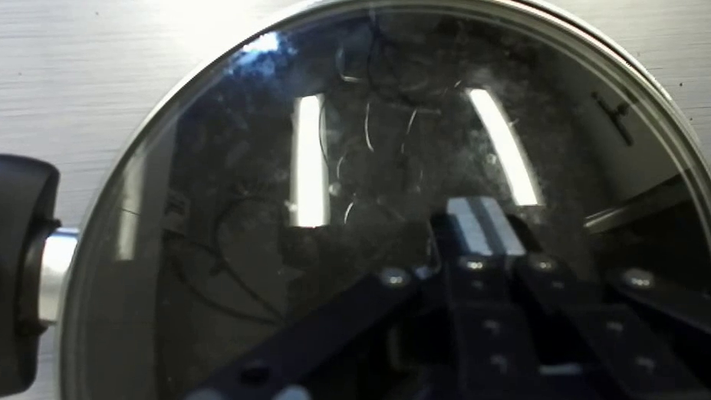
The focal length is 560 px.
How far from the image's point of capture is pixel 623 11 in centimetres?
32.0

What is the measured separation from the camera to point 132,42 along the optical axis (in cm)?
29.3

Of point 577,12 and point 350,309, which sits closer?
point 350,309

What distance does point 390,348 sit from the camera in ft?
0.403

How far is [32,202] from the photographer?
206mm

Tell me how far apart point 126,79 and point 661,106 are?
250mm

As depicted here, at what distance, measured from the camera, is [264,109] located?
0.635 ft

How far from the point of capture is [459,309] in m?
0.107

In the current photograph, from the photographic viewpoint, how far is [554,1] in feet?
1.033

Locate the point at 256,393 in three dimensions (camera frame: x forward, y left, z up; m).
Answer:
(0.091, 0.016, -0.031)

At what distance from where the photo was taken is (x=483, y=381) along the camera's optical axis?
0.286 ft

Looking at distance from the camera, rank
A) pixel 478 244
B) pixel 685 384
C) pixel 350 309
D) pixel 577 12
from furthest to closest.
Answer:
1. pixel 577 12
2. pixel 478 244
3. pixel 350 309
4. pixel 685 384

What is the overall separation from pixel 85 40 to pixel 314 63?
16.3 centimetres

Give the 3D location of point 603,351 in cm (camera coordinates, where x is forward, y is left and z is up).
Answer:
(9.3, -4.1, -2.5)

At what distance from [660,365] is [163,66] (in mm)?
271

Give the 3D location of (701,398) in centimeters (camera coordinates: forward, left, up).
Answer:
(8.1, -5.0, -2.8)

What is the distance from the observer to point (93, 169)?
295 millimetres

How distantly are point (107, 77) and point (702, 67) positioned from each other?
33.7 cm

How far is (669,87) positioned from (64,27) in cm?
33.7

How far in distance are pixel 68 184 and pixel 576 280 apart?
0.263 meters

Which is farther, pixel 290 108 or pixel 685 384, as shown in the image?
pixel 290 108

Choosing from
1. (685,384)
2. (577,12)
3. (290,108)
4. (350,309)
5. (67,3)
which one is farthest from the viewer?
(577,12)

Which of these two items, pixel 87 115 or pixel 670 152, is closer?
pixel 670 152
